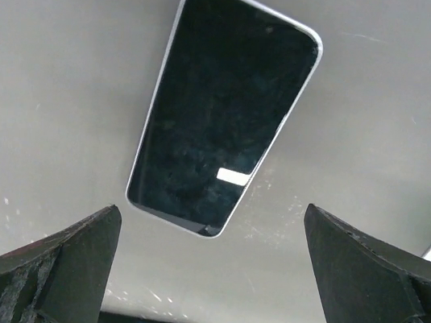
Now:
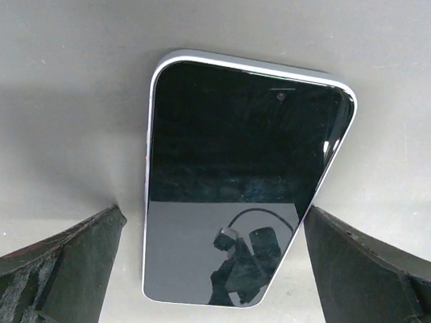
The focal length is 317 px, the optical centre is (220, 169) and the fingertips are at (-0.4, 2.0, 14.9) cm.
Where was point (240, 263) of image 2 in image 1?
[210, 185]
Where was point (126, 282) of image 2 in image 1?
[113, 186]
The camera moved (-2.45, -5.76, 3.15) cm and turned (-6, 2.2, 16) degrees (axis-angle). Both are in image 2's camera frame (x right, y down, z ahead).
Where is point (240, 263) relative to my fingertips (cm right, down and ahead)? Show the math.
In image 1: (210, 185)
Lens distortion: small
Corrected for the turn = (210, 185) rotated by (6, -2.2, -16) degrees = (198, 156)
Disparity in y = 156 - 263 = -107 px
Pixels from centre = 156 - 169 = -13 px
Depth = (focal length * move down - pixels from centre * move ahead) / disparity = (317 * (-5.76) - (-13) * 3.15) / (-107) = (-1825.92 - (-40.95)) / (-107) = -1784.97 / (-107) = 16.7 cm
Right of the camera = (x - centre x) * depth / focal length = (240 - 220) * 16.7 / 317 = 1.1 cm
Down from the camera = (y - centre y) * depth / focal length = (263 - 169) * 16.7 / 317 = 5.0 cm
Offset = (right, down, depth) - fingertips = (1.1, 5.0, 16.7) - (-0.4, 2.0, 14.9) = (1.5, 3.0, 1.8) cm
Would closing now pinch that exact spot? no
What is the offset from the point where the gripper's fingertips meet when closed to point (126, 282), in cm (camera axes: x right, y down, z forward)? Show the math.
In image 1: (113, 186)
Lens distortion: small
Corrected for the turn = (113, 186) rotated by (6, -2.2, -16) degrees = (104, 184)
Disparity in y = 184 - 282 = -98 px
Pixels from centre = 184 - 169 = 15 px
Depth = (focal length * move down - pixels from centre * move ahead) / disparity = (317 * (-5.76) - 15 * 3.15) / (-98) = (-1825.92 - 47.25) / (-98) = -1873.17 / (-98) = 19.1 cm
Right of the camera = (x - centre x) * depth / focal length = (126 - 220) * 19.1 / 317 = -5.7 cm
Down from the camera = (y - centre y) * depth / focal length = (282 - 169) * 19.1 / 317 = 6.8 cm
Offset = (right, down, depth) - fingertips = (-5.7, 6.8, 19.1) - (-0.4, 2.0, 14.9) = (-5.3, 4.8, 4.2) cm
Would closing now pinch that exact spot? no
